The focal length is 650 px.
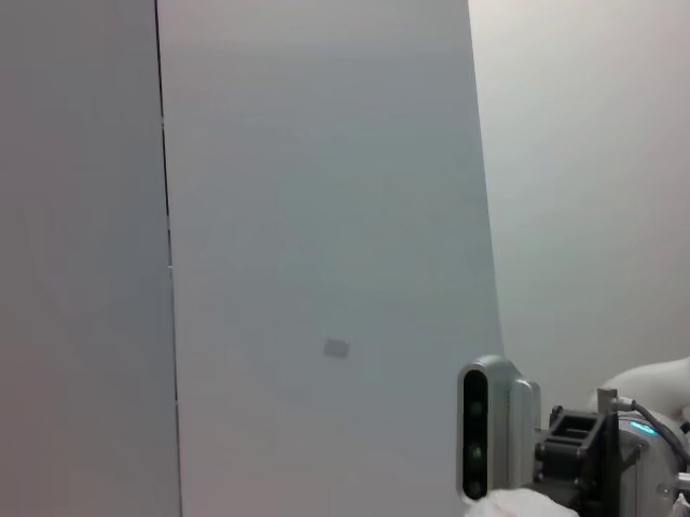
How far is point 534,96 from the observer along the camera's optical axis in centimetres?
174.1

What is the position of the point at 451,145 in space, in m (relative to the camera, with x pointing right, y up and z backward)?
(0.143, 0.147, -0.832)

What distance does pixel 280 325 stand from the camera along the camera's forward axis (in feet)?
2.708

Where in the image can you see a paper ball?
(526, 504)

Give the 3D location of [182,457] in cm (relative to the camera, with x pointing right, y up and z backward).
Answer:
(-19.1, -24.2, -81.7)

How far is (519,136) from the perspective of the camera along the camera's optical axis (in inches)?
68.87

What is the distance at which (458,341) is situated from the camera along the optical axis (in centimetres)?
81.1

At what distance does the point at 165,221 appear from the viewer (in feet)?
2.746

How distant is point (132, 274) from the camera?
0.746 metres

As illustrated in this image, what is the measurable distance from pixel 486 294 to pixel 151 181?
436 mm

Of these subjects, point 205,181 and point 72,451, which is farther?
point 205,181

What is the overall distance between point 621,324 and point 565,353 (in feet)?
0.504

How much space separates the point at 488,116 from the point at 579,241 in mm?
411

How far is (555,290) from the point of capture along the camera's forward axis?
5.614ft

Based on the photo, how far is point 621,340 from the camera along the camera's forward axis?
1.659m

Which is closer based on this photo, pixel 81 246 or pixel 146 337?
pixel 81 246

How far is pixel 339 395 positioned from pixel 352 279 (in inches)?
5.73

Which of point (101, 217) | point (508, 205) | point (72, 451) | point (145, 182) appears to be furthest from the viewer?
point (508, 205)
